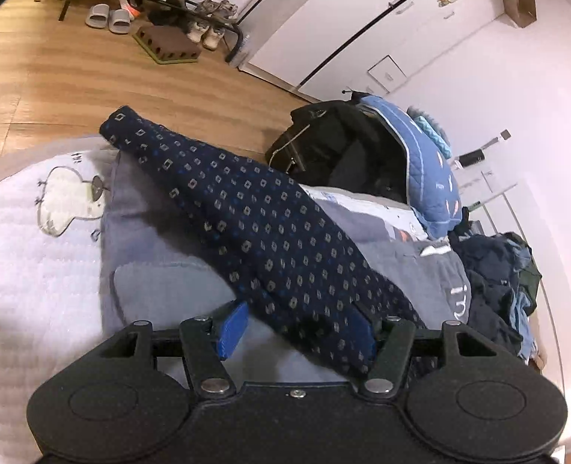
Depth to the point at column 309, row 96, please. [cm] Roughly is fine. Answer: 173 cm
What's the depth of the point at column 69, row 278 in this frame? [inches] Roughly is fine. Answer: 4 in
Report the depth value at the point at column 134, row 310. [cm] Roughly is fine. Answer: 13 cm
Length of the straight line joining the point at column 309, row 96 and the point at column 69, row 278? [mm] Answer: 1888 mm
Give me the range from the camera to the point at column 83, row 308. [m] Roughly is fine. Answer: 0.11 m
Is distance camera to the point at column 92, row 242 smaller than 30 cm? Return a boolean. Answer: True
